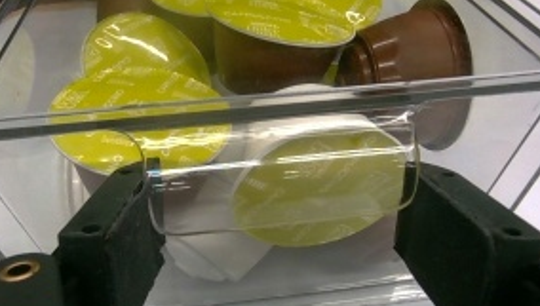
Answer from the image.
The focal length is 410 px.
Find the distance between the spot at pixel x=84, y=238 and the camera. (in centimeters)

6.9 centimeters

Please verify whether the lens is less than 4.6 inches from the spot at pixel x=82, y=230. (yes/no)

yes

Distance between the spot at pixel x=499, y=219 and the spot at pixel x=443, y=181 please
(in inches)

0.6 inches

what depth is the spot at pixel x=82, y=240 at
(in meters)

0.069 meters

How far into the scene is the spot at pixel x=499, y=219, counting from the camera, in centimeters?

8.0 centimeters

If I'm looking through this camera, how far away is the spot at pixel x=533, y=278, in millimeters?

75 millimeters

